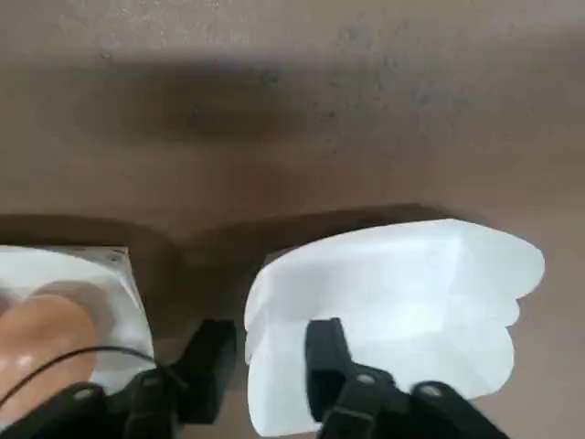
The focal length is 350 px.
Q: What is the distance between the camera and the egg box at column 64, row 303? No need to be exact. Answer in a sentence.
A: The egg box at column 64, row 303 appears at a camera distance of 15cm.
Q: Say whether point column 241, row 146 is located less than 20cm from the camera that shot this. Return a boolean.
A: True
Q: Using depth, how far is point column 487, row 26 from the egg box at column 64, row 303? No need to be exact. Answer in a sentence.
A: As the crow flies, point column 487, row 26 to the egg box at column 64, row 303 is 23cm.
